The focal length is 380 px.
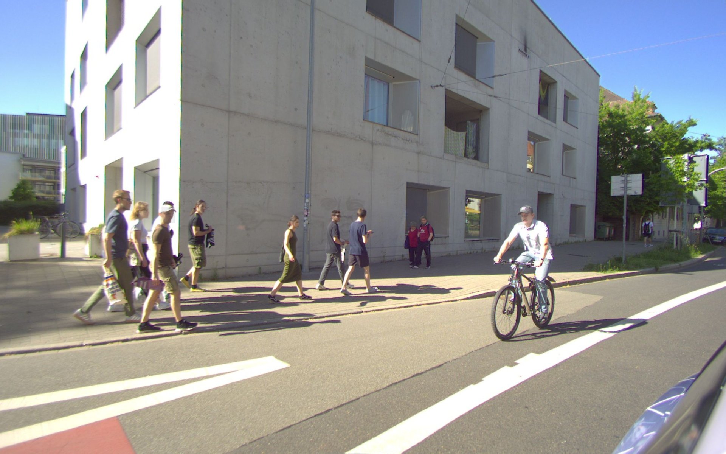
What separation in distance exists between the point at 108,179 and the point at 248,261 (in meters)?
9.53

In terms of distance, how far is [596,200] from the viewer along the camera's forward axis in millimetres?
28039

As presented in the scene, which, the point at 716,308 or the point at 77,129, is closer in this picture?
the point at 716,308

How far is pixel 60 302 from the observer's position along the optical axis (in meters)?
6.32

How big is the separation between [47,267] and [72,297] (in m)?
3.10

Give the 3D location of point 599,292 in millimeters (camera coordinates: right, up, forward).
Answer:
(5726, -1596, 8913)

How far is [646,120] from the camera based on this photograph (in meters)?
31.7

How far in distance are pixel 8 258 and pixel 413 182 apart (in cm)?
1175

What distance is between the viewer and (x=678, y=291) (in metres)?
8.76

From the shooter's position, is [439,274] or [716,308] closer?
[716,308]

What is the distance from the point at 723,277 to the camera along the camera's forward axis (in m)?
11.5

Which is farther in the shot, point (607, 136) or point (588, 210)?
point (607, 136)

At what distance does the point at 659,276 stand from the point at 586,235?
54.0 feet

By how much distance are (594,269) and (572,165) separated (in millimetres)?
15460

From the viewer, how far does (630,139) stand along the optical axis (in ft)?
103

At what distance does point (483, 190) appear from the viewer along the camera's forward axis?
16830 millimetres

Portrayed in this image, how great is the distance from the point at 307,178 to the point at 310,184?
18.9 inches

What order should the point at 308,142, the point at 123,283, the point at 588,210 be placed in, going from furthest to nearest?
1. the point at 588,210
2. the point at 308,142
3. the point at 123,283

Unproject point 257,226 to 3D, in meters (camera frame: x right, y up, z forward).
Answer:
(-2.52, -0.10, 9.41)

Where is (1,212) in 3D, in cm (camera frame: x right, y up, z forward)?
(-2504, 70, 2638)

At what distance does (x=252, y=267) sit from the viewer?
9341mm

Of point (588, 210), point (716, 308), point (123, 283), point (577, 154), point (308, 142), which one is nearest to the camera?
point (123, 283)

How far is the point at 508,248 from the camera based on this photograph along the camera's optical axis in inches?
223
